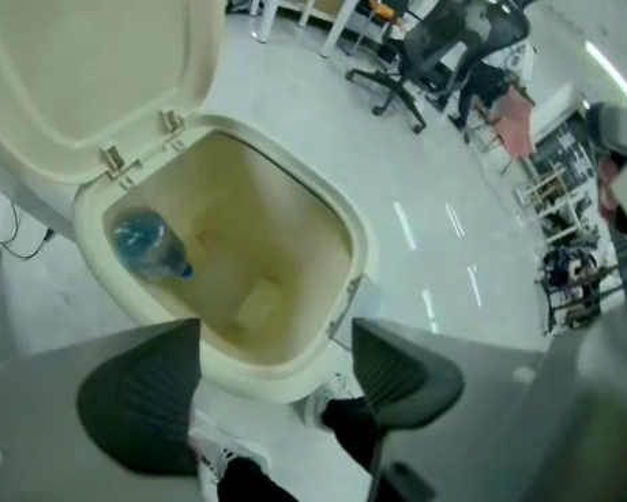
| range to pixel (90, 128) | 3.2 inches |
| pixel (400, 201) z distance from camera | 37.0 inches |
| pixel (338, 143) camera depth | 34.3 inches |
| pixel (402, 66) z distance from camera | 37.1 inches |
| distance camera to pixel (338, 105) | 38.9 inches |
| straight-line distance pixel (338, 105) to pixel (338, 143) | 13.4 inches |
